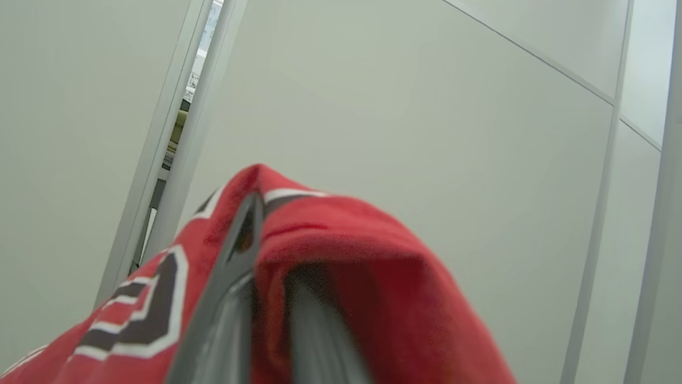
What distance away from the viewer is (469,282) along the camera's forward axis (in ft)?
2.893

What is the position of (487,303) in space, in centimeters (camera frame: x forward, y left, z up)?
(91.3, -31.7, -24.6)

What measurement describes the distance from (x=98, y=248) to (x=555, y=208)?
0.969m

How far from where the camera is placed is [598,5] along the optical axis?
1.056 meters

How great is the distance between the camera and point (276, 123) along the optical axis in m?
0.616

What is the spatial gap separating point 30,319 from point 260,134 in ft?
1.355

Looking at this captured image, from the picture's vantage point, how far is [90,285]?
1.552 feet

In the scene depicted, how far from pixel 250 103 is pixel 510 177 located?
0.622 meters

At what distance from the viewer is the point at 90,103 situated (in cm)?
46.5

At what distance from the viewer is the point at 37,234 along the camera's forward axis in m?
0.435

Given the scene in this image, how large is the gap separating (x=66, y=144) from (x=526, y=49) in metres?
0.958

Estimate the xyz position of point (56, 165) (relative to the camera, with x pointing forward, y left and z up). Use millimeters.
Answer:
(445, 373, 35)

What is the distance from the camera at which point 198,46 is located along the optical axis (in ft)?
1.782

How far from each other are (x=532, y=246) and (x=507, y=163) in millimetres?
204

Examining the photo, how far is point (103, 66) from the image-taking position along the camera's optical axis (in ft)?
1.551

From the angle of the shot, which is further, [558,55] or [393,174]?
[558,55]

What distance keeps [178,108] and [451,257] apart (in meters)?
0.620

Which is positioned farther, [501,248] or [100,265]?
[501,248]

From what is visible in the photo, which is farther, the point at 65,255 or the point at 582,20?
the point at 582,20

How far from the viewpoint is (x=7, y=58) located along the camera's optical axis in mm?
408

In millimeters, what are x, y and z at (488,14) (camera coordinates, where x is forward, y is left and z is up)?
(873, -313, 383)

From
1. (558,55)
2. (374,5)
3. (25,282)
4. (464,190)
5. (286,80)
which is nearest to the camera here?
(25,282)

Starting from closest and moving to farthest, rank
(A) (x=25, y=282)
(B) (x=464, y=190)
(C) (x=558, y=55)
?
(A) (x=25, y=282) < (B) (x=464, y=190) < (C) (x=558, y=55)
